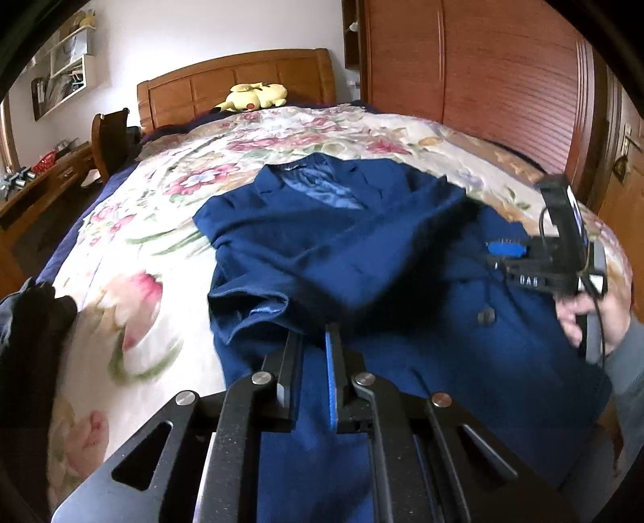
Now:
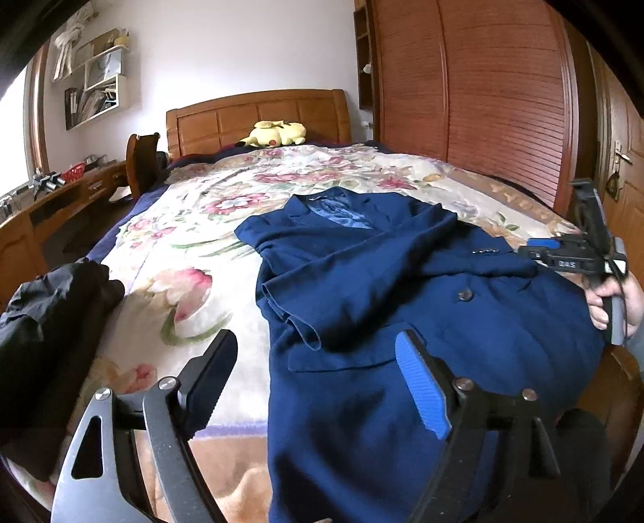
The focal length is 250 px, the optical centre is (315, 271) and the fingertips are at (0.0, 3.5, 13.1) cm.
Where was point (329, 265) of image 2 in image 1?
[301, 268]
